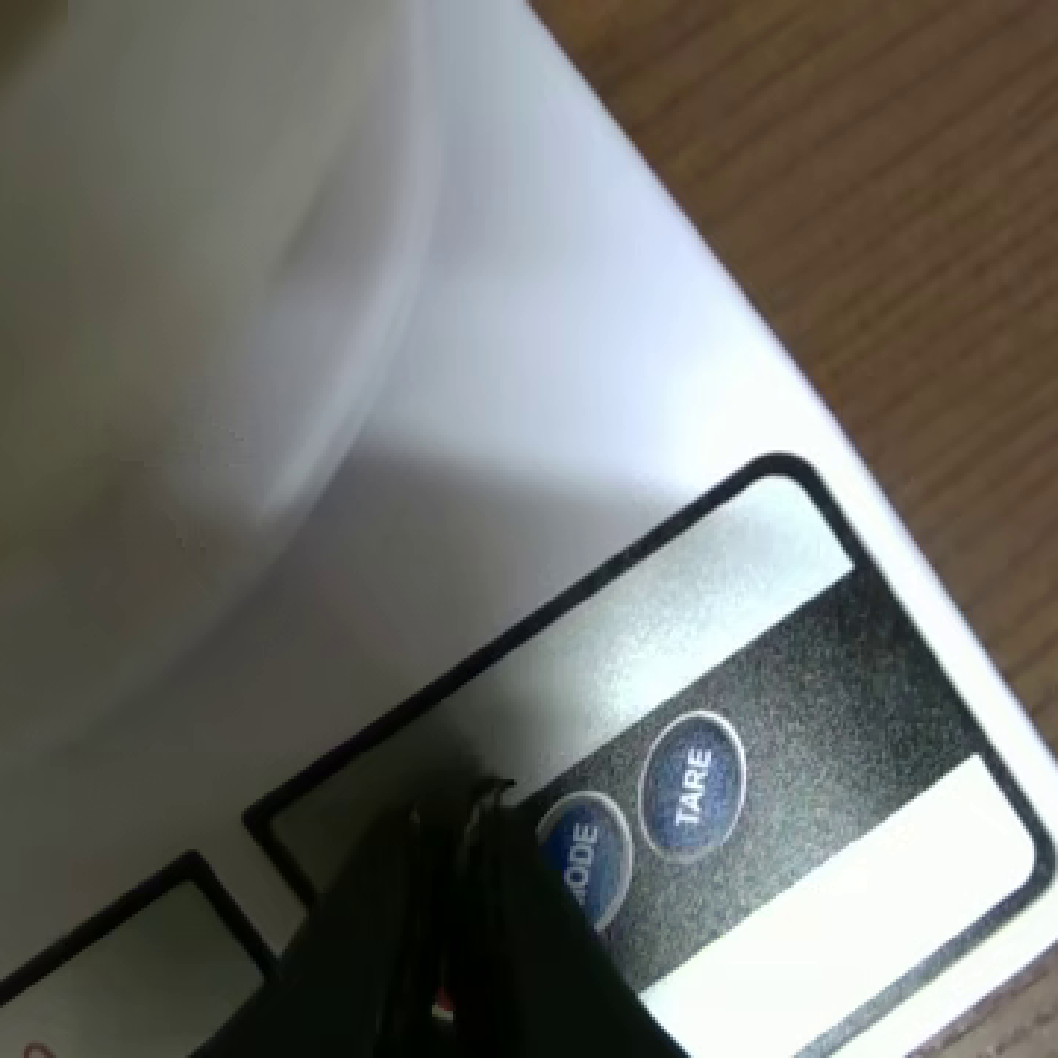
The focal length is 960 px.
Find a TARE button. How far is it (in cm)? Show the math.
Location: (689, 777)
Edge pixels: (692, 715), (692, 859)
Size in pixels = 859 - 715 = 144 px
Physical size: about 1.5 cm
Depth = focal length * physical size / size in pixels = 960 * 1.5 / 144 = 10.0 cm
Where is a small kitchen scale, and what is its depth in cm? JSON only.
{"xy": [598, 601], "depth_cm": 9.6}
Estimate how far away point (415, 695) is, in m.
0.095
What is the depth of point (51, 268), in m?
0.093
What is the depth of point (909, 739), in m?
0.098
